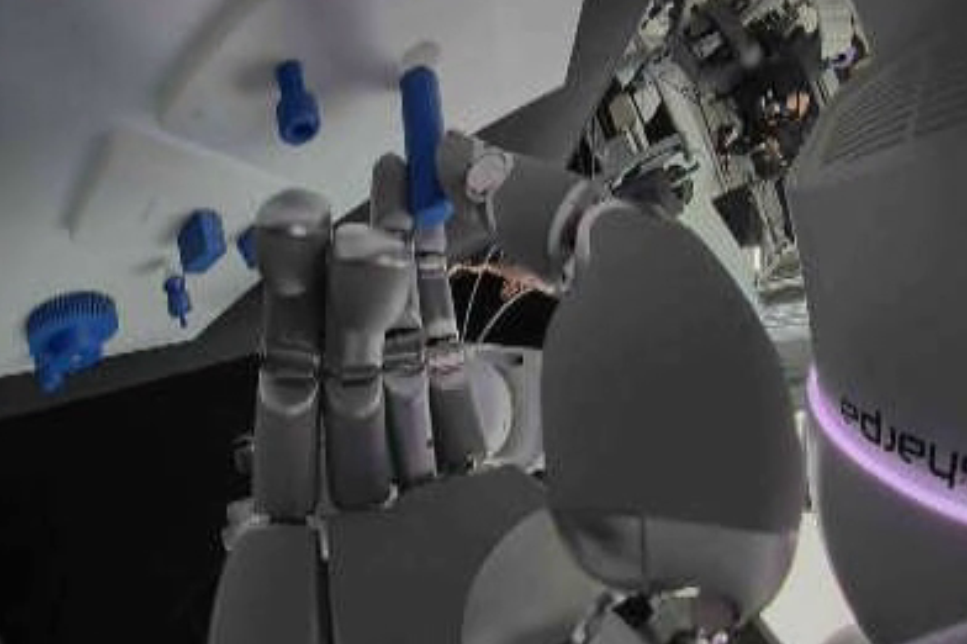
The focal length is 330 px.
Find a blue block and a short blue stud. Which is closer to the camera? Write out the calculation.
Blue block: at (201, 240), depth ≈ 11.0 cm
Short blue stud: at (297, 97), depth ≈ 8.3 cm
Depths: 8.3 < 11.0
Answer: short blue stud
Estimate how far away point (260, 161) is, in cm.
11.7
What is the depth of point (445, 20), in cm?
11.0
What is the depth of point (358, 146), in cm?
15.5
